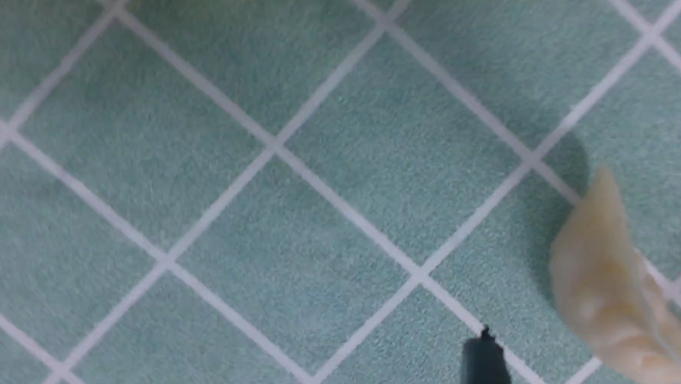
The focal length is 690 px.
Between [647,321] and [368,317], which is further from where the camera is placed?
[368,317]

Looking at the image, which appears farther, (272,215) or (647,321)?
(272,215)

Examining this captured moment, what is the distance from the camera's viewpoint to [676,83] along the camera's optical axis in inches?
6.50

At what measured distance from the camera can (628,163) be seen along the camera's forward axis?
0.167 metres

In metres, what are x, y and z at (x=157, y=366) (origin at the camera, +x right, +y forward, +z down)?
(-0.046, 0.173, 0.044)

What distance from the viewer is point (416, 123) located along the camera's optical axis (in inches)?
6.54

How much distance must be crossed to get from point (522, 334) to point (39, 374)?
12.1 cm

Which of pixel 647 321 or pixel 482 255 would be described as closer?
pixel 647 321

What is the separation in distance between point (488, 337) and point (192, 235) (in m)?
0.078

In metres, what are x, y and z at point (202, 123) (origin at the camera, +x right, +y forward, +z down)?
(-0.033, 0.166, -0.016)

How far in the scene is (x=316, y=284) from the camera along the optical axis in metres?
0.170

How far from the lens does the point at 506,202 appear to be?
0.552 feet

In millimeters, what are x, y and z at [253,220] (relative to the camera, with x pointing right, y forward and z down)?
(-21, 169, 7)

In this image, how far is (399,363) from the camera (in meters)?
0.172

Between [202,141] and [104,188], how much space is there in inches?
1.03

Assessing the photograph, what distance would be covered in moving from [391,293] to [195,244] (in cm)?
5.0

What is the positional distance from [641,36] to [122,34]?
122 mm

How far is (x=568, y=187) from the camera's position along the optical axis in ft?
0.550

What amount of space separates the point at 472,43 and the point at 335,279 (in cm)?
6.6

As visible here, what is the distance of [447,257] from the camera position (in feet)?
0.557

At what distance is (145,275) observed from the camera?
0.558 feet
